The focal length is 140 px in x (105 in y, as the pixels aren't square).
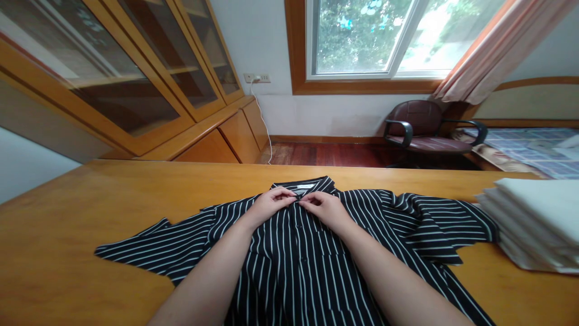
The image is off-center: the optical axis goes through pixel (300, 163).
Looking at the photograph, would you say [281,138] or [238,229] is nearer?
[238,229]

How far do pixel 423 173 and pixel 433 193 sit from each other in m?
0.101

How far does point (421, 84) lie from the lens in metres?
1.279

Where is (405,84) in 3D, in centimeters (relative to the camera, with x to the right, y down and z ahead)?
(95.2, -94.8, 128.1)

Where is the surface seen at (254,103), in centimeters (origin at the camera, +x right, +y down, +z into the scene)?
(-42.9, -72.4, 130.9)

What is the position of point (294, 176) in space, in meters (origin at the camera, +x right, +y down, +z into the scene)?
(-0.021, 0.060, 0.477)

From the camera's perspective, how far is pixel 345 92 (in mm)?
1341

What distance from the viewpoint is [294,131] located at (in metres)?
1.753

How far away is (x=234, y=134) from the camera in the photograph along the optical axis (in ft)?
3.494

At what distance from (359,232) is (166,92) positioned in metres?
1.056

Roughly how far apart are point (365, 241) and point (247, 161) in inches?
49.34

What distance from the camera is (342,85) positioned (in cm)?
129.5

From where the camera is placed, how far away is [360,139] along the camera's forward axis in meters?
1.779

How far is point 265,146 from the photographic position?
1.642 metres

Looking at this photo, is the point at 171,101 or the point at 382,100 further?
the point at 382,100

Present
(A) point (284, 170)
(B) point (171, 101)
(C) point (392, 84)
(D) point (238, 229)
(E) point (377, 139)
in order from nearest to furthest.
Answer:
1. (D) point (238, 229)
2. (A) point (284, 170)
3. (B) point (171, 101)
4. (C) point (392, 84)
5. (E) point (377, 139)

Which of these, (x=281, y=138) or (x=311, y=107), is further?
(x=281, y=138)

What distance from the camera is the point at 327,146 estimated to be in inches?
69.48

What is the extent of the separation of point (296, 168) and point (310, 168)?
4.9cm

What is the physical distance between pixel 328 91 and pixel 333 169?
1.250 m

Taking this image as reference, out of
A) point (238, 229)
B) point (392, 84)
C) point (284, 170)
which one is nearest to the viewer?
point (238, 229)

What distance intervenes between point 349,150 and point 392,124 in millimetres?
548

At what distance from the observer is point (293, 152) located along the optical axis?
168.9 centimetres
